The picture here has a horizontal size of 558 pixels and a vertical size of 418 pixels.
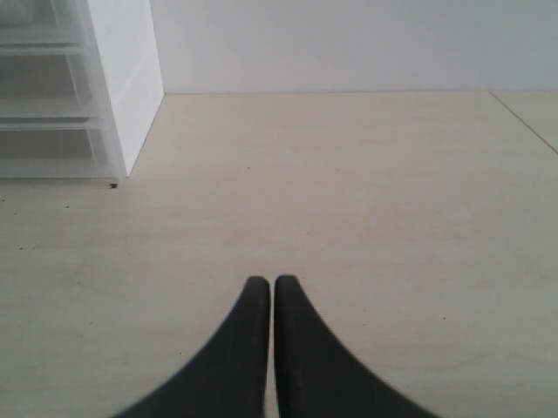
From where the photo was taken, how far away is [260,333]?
85 millimetres

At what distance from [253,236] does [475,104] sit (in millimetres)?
436

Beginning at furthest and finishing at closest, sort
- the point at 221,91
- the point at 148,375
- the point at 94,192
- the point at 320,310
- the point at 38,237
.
the point at 221,91 → the point at 94,192 → the point at 38,237 → the point at 320,310 → the point at 148,375

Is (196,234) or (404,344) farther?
(196,234)

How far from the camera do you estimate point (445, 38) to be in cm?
62.7

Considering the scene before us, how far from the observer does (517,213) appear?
0.43m

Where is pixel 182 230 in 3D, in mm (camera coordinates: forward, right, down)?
(407, -90, 37)

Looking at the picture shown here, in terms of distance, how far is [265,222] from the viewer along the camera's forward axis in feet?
1.36

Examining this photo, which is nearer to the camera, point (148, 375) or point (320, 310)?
point (148, 375)

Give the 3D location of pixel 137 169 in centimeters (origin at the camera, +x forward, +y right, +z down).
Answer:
(49.3, -16.1, -2.5)

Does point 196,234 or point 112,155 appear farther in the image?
point 112,155

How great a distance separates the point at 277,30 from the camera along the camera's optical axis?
0.61 m

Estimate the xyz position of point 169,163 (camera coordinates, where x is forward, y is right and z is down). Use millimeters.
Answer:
(504, -127, -32)

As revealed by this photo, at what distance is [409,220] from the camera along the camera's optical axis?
419mm

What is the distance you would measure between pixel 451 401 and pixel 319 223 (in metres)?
0.19

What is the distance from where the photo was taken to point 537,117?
61.3 centimetres

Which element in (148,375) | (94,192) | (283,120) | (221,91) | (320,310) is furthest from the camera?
(221,91)

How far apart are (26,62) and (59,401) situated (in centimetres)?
29.4

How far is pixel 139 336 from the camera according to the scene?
31.1cm

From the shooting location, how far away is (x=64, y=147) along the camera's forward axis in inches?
18.04

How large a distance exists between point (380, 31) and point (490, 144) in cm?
22.1

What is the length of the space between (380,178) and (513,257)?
15.4 cm

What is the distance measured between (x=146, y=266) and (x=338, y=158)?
0.26m
